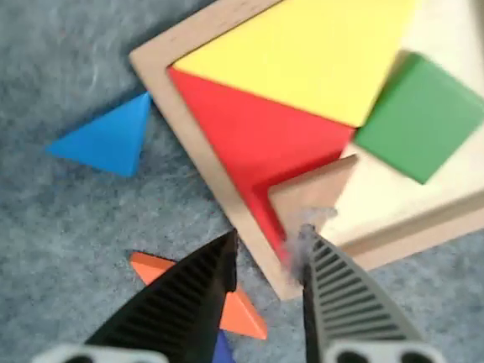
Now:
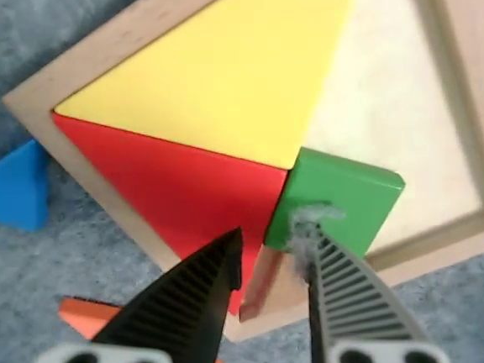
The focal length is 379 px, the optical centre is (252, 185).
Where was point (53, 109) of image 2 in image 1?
[169, 65]
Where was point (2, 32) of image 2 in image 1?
[135, 2]
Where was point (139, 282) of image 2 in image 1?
[205, 237]
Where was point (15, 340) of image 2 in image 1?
[75, 296]
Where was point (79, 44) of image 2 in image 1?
[203, 12]
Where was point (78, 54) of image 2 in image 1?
[201, 20]
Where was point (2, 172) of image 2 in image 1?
[115, 120]
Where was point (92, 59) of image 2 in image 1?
[212, 25]
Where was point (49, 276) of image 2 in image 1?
[123, 228]
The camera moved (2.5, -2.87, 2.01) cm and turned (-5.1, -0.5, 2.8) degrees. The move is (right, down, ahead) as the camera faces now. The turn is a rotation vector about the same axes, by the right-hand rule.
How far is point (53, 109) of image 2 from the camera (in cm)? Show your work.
In image 1: (169, 65)
Lens distortion: small
With the camera's turn undone = (169, 65) rotated by (5.1, 0.5, -2.8) degrees = (163, 31)
Shift in x = 163 - 53 = 110 px
Pixels from centre = 163 - 252 = -89 px
Depth = (focal length * move right - pixels from centre * move ahead) / shift = (379 * 2.5 - (-89) * 2.01) / 110 = (947.5 - (-178.89)) / 110 = 1126.39 / 110 = 10.2 cm
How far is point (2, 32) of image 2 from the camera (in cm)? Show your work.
In image 1: (135, 2)
Lens distortion: small
With the camera's turn undone = (135, 2) rotated by (5.1, 0.5, -2.8) degrees = (123, -35)
Shift in x = 123 - 2 = 121 px
Pixels from centre = 123 - 252 = -129 px
Depth = (focal length * move right - pixels from centre * move ahead) / shift = (379 * 2.5 - (-129) * 2.01) / 121 = (947.5 - (-259.29)) / 121 = 1206.79 / 121 = 10.0 cm
